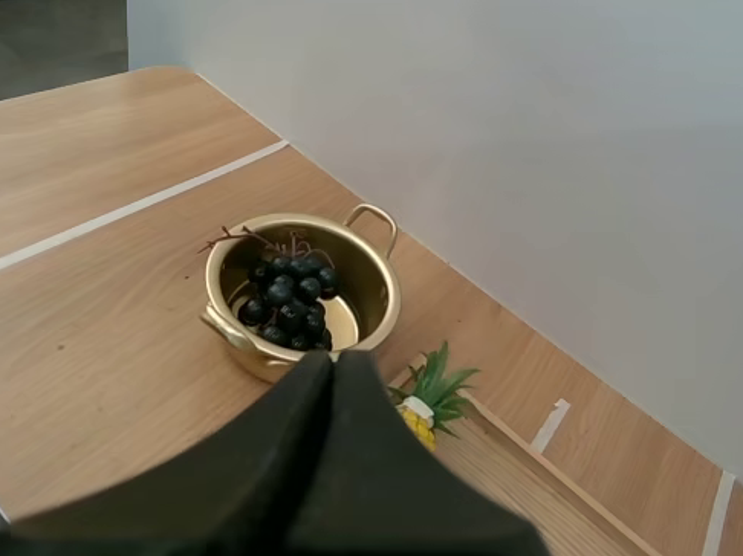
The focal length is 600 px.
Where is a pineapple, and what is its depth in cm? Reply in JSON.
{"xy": [434, 405], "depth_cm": 47.3}
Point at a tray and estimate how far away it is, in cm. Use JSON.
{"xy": [590, 543], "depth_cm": 46.8}
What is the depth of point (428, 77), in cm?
60.0
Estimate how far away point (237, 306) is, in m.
0.518
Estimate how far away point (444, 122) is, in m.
0.610
